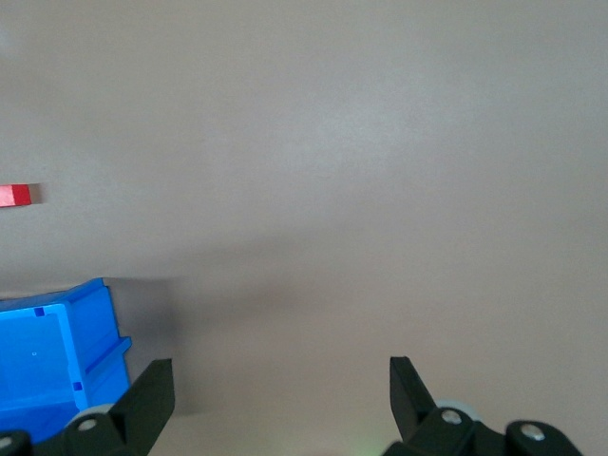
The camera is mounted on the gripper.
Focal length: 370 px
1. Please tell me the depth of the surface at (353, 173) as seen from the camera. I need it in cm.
Approximately 63.2 centimeters.
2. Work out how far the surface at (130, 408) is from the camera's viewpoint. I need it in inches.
Somewhere near 4.5 inches.
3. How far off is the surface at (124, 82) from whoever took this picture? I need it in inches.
Roughly 23.9 inches from the viewpoint.
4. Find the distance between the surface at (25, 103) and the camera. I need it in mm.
I'd estimate 610 millimeters.
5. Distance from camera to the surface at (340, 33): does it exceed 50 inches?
No.
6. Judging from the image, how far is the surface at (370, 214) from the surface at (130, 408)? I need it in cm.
Best guess: 55.9 centimeters.
